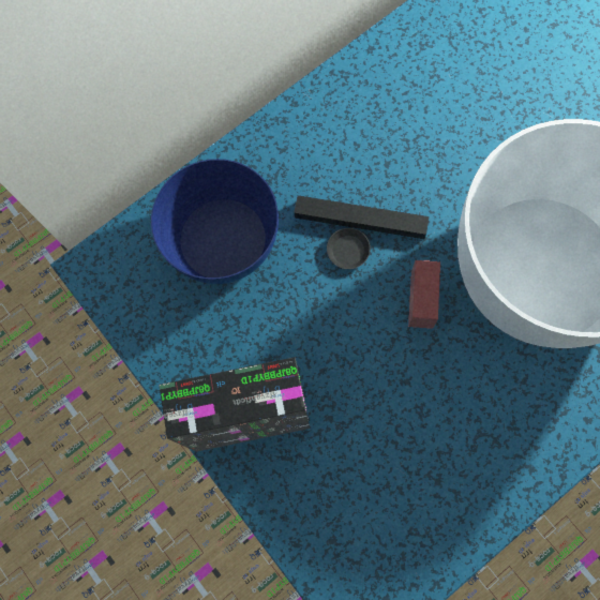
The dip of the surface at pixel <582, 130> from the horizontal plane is 89°.
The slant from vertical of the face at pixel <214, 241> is 90°.
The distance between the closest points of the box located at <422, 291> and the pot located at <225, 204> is 16 cm.
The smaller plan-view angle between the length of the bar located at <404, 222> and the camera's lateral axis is 11°.
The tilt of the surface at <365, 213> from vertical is 90°.
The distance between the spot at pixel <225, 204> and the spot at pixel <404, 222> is 22 cm.
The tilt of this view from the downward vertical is 15°.
